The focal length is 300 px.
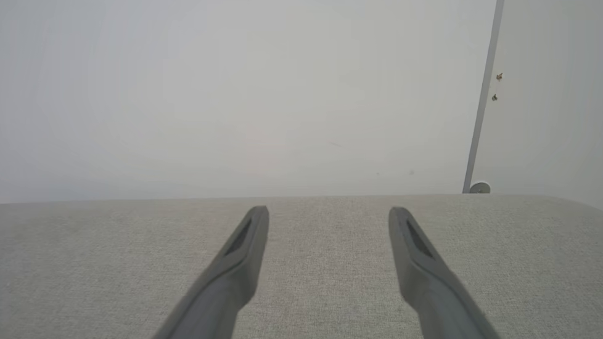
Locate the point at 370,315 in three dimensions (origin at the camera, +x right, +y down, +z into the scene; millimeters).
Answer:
(54, 116, 240)

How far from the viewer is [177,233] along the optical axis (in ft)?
1.217

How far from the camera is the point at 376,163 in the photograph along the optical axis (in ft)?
1.861

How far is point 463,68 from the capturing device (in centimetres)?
48.4

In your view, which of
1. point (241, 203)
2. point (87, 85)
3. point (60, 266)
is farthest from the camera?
point (87, 85)

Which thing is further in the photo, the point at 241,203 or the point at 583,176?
the point at 583,176

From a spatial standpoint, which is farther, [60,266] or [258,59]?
[258,59]

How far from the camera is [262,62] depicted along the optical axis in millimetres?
510

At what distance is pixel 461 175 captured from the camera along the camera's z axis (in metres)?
0.563

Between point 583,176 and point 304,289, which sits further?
point 583,176

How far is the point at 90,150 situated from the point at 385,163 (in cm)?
55.4

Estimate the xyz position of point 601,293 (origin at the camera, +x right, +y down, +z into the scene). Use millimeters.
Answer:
(261, 109, 241)

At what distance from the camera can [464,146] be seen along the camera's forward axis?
539mm

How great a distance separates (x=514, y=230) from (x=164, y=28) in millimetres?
576

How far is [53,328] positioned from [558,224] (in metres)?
0.516

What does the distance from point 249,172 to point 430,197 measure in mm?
336

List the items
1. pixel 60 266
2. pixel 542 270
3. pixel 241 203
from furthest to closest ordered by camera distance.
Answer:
pixel 241 203 → pixel 60 266 → pixel 542 270

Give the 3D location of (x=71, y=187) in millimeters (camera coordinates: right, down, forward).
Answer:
(-456, 35, 630)

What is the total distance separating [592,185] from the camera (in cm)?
56.8

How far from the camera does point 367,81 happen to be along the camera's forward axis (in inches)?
19.98

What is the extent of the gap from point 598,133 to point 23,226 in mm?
965

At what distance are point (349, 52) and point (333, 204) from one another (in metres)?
0.256

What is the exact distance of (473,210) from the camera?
1.211 ft
